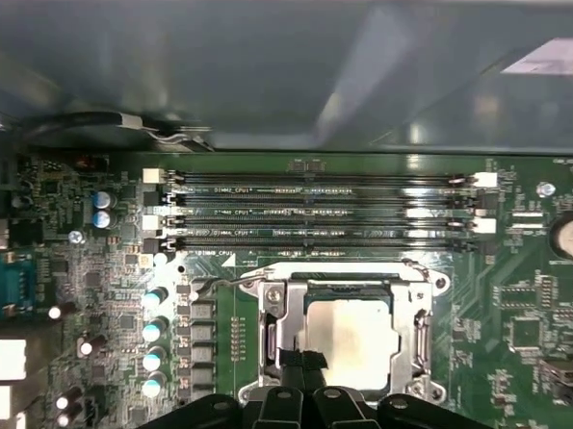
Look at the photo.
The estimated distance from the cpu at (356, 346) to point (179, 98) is 5 in.
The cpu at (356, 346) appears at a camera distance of 7 in.
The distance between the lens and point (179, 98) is 5 in.
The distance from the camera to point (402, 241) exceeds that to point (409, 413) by 3 in.
